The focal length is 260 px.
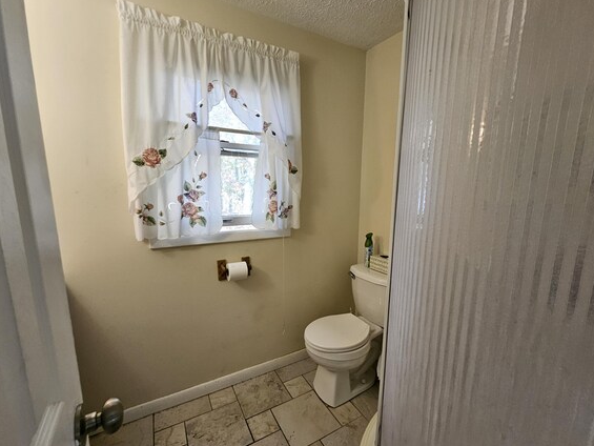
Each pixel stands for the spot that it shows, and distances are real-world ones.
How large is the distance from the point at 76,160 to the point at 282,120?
40.3 inches

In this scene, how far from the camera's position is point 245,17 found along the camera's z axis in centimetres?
144

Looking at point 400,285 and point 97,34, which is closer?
point 400,285

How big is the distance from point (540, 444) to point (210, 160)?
1466mm

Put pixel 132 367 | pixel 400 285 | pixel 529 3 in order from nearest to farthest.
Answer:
pixel 529 3, pixel 400 285, pixel 132 367

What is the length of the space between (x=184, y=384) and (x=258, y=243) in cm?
94

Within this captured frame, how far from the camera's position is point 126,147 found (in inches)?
46.8

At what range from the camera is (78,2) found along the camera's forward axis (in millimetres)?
1113

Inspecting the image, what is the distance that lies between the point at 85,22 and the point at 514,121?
5.29ft

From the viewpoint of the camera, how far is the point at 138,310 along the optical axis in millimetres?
1349

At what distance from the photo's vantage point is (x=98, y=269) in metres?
1.25

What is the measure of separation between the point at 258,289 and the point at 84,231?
0.95 m

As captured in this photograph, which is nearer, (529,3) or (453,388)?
(529,3)

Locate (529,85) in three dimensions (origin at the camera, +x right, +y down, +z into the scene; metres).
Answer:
(0.36, -0.21, 0.40)

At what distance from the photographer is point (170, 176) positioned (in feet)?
4.26

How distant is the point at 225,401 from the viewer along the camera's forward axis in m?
1.50

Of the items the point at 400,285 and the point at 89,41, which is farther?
the point at 89,41

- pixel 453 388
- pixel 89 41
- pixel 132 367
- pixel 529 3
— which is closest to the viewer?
pixel 529 3

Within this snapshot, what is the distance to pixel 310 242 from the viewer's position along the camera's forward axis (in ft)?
5.91

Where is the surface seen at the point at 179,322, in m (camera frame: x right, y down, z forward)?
(-0.67, 0.57, 1.45)

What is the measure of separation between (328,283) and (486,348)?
1491 mm

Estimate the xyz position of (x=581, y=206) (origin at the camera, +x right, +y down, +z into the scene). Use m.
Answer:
(0.38, -0.02, 0.34)

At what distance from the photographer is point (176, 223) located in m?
1.32
